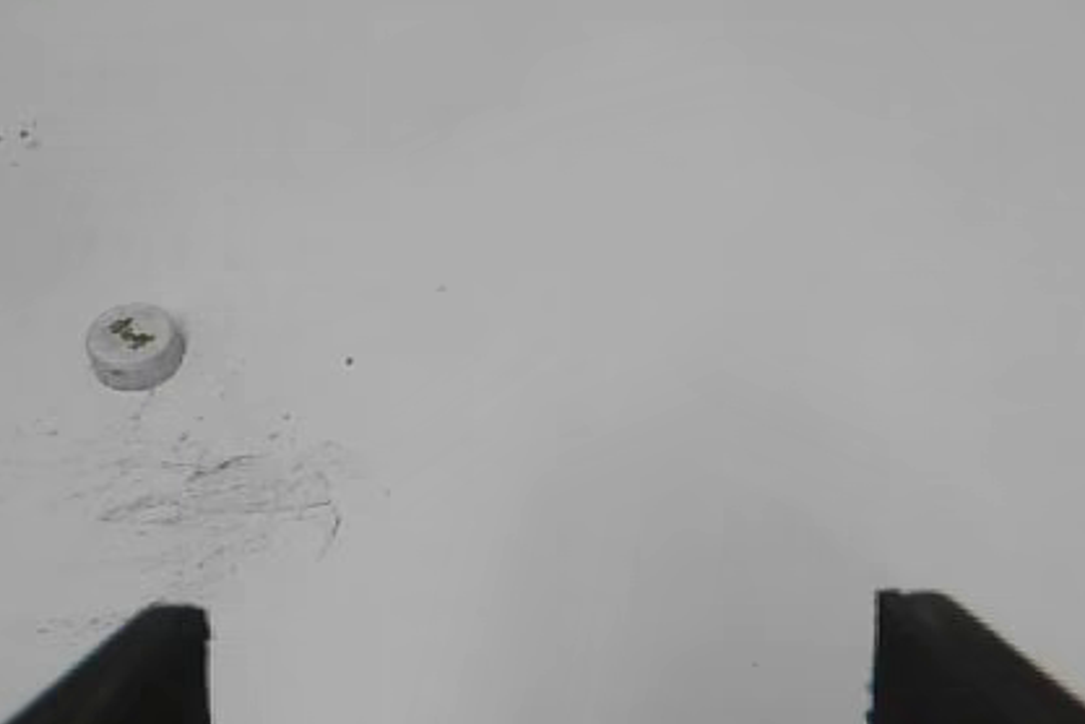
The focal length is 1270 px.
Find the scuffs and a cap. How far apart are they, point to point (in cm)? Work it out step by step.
Scuffs: pixel (206, 488), depth: about 40.5 cm
Cap: pixel (133, 345), depth: about 42.3 cm
Offset in the image plane: about 5.5 cm
Depth offset = 42.3 - 40.5 = 1.8 cm
Distance = sqrt(offset in the image plane^2 + depth offset^2) = sqrt(5.5^2 + 1.8^2) = 5.8 cm
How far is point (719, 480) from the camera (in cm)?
41.2
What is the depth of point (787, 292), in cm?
45.9
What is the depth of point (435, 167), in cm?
49.1
